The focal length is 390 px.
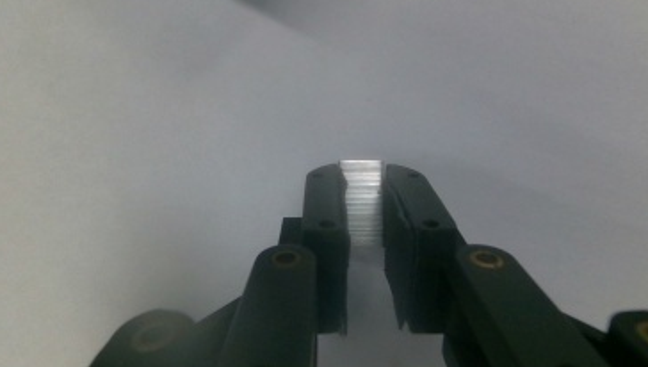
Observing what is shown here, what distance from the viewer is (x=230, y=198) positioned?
0.13 metres

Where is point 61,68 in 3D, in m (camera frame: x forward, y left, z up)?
(0.145, 0.099, 0.043)

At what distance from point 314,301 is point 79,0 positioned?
16.0cm

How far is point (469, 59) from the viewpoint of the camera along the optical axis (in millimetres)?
128

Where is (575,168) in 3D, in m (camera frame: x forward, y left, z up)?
(0.117, -0.077, 0.005)

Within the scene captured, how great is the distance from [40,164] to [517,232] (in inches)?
6.35

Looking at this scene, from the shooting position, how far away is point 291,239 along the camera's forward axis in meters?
0.08

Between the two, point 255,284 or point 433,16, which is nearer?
point 255,284

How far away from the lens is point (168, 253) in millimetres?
125

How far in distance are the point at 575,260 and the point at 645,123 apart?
1.92 inches

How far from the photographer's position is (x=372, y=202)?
0.10 metres

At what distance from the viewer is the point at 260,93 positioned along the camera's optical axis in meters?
0.13

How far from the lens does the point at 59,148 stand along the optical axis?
0.451ft

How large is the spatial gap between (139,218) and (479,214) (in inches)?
4.29

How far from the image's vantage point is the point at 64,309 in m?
0.12

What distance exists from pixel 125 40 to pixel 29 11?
46 millimetres

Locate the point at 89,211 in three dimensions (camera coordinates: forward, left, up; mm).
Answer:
(131, 79, -9)

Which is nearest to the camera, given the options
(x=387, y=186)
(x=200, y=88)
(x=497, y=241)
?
(x=387, y=186)

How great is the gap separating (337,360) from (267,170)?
6.2cm

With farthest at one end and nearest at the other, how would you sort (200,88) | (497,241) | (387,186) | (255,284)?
1. (200,88)
2. (497,241)
3. (387,186)
4. (255,284)

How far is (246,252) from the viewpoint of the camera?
0.12 m

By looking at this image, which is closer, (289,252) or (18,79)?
(289,252)

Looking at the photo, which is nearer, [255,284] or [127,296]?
[255,284]
